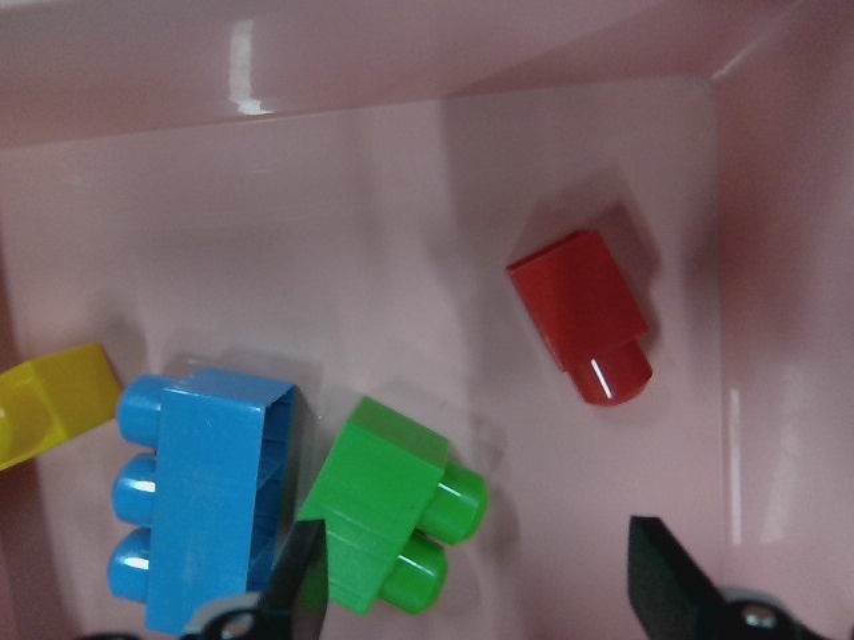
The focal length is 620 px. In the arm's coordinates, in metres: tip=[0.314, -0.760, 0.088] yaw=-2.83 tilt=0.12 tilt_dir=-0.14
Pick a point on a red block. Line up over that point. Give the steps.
Red block: pixel (570, 286)
Going straight down, the gripper lands at: (483, 455)
Error right in the image ≈ 0.032 m
Error up in the image ≈ 0.065 m
Image right, in the arm's axes = (cos(yaw), sin(yaw)) = (cos(-2.83), sin(-2.83)) = (-0.952, -0.307)
Image up, in the arm's axes = (-sin(yaw), cos(yaw)) = (0.307, -0.952)
Move = error right × image right + error up × image up = 0.032 × (-0.952, -0.307) + 0.065 × (0.307, -0.952) = (-0.011, -0.072) m
Goal = tip + move = (0.314, -0.760) + (-0.011, -0.072) = (0.303, -0.832) m
Distance to move = √((-0.011)² + (-0.072)²) = 0.073 m
Lined up already (within 0.02 m)? 0.073 ≥ 0.02, so no
